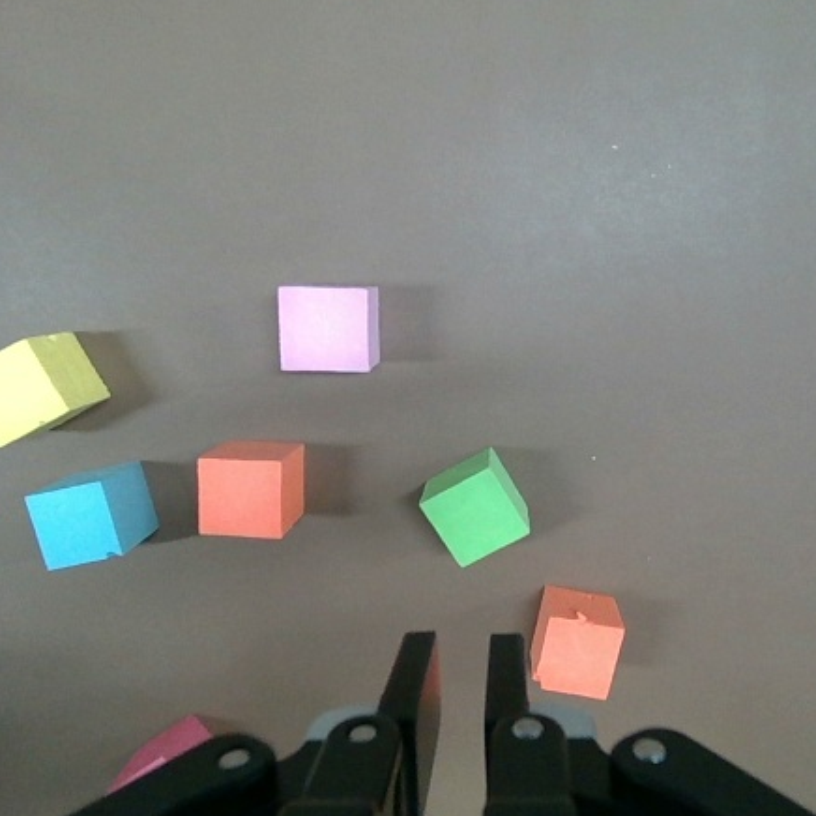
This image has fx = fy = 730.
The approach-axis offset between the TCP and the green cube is 36.5 centimeters.
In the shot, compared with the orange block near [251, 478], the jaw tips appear lower.
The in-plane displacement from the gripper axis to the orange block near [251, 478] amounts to 17.5 centimeters to the left and 3.5 centimeters down.
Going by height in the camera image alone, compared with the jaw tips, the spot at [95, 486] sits higher.
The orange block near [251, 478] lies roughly 40.4 centimeters from the fingertips.
